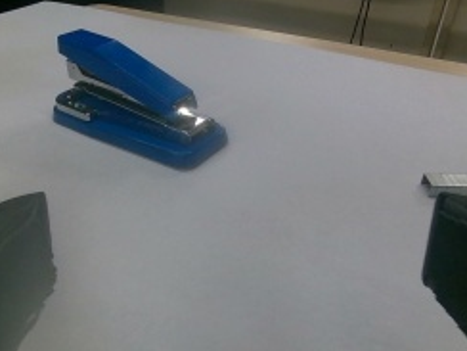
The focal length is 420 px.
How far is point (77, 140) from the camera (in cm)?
28.8
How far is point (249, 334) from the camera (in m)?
0.16
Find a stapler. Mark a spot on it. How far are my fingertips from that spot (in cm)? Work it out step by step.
Where the fingertips would meet: at (231, 206), depth ≈ 11.2 cm
Stapler: at (127, 104), depth ≈ 28.0 cm
Forward = object depth - fingertip depth = 28.0 - 11.2 = 16.8 cm
Right of the fingertips ≈ -5.7 cm
Down from the fingertips ≈ -5.8 cm
Straight-line distance = √(forward² + right² + down²) = √(16.8² + (-5.7)² + (-5.8)²) = 18.7 cm
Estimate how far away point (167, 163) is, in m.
0.26
